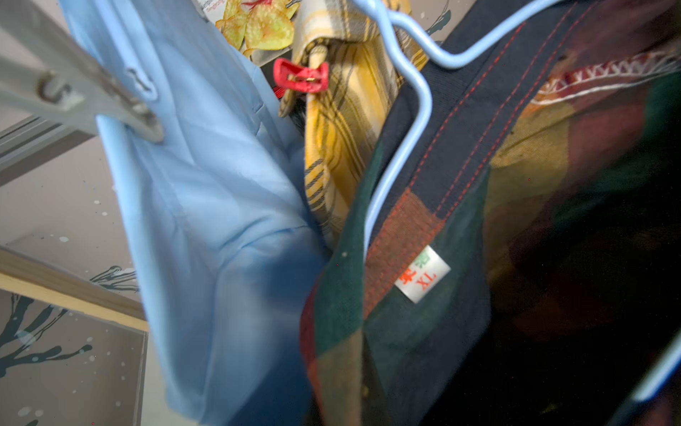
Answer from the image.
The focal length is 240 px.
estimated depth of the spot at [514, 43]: 0.089 m
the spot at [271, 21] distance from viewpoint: 0.337 m
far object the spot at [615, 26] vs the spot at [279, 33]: the spot at [279, 33]
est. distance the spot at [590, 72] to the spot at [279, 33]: 0.356 m
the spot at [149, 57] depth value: 0.093 m
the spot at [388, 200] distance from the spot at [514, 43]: 0.072 m
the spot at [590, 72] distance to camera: 0.103 m
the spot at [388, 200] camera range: 0.092 m
